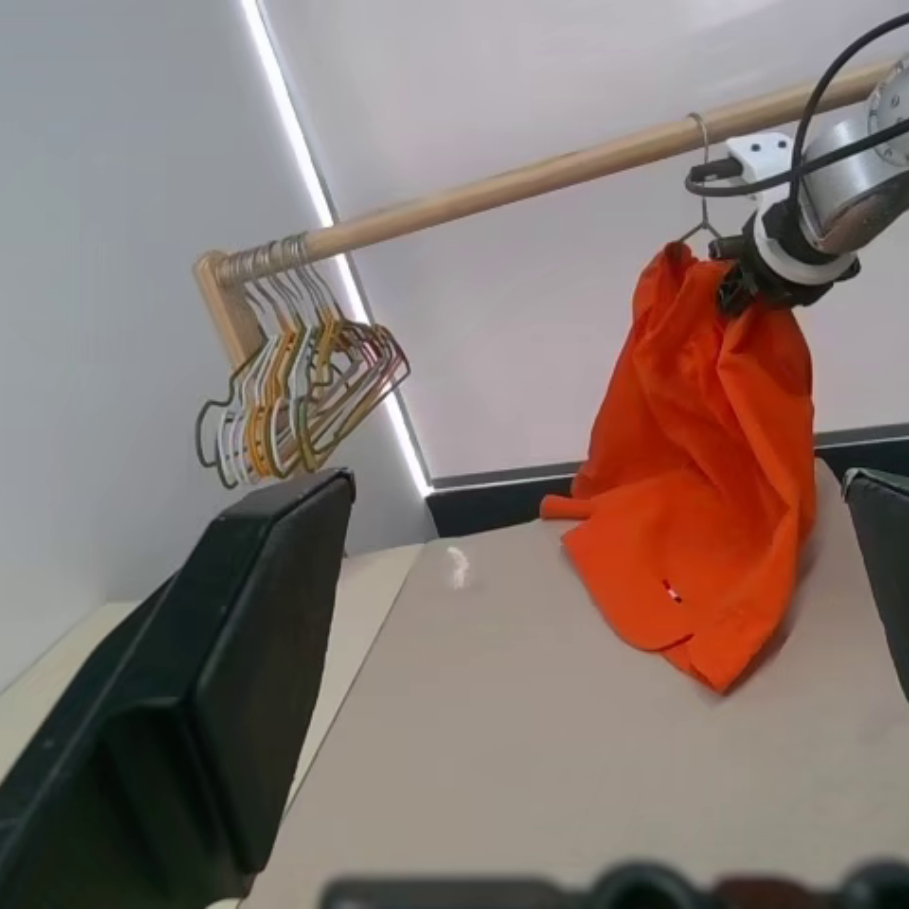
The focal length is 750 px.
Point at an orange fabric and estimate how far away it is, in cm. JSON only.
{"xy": [692, 500], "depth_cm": 60.4}
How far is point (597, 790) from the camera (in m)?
0.378
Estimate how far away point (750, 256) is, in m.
0.480
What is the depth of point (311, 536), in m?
0.086
